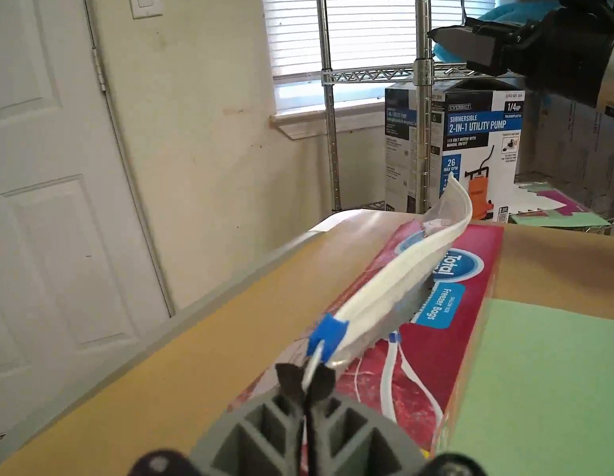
From the viewpoint of this photo, the surface at x=3, y=83 is 852 millimetres away.
The surface at x=95, y=394 is at a depth of 246 millimetres.
The surface at x=293, y=49 lies at a distance from the surface at x=95, y=394 of about 1060 millimetres.
The camera sees the surface at x=16, y=130 at a depth of 895 millimetres.
